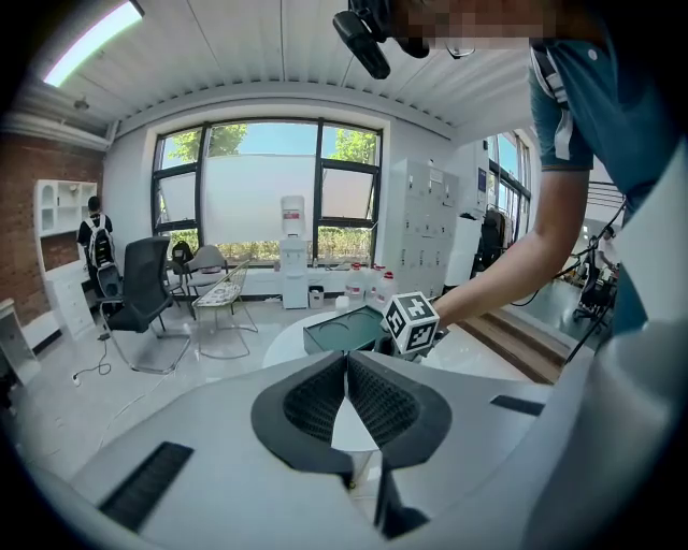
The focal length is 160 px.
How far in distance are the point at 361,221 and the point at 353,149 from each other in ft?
4.212

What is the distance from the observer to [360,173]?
2.563m

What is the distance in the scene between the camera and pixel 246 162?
209.1 cm

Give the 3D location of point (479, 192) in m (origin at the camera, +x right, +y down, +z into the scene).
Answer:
(3.106, -1.775, 2.860)

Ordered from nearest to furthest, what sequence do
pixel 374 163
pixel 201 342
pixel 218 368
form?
pixel 218 368
pixel 201 342
pixel 374 163

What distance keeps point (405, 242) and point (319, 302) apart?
1.482 meters

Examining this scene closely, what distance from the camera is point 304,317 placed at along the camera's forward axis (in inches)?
78.07

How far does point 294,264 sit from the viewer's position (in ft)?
6.482

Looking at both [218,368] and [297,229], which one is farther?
[297,229]

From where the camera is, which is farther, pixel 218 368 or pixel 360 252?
pixel 360 252

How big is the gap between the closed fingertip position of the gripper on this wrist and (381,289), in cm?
214.2

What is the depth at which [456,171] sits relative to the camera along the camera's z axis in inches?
101.86

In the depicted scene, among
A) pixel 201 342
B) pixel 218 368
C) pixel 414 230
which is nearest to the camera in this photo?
pixel 218 368

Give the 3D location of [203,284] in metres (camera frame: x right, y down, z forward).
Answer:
(-1.659, 0.166, 1.564)

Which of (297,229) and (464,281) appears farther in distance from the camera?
(464,281)

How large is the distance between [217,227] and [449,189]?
3773 millimetres

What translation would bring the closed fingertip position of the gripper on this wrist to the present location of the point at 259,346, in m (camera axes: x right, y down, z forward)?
(-0.838, 0.698, 1.293)

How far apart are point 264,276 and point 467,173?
14.303ft

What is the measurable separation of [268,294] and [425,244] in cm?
246.8

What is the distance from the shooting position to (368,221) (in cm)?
284.5

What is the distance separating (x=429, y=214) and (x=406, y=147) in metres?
1.282

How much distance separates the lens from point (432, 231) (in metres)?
2.236

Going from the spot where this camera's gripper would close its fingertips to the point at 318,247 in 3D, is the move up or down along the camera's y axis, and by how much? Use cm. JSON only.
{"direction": "up", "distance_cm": 44.3}

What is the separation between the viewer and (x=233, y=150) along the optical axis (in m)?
1.977

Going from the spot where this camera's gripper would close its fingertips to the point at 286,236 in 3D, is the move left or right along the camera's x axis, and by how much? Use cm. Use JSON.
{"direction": "left", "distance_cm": 73.3}

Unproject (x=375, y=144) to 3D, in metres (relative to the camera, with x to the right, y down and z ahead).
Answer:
(0.566, -2.261, 2.456)

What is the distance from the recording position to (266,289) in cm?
225.6
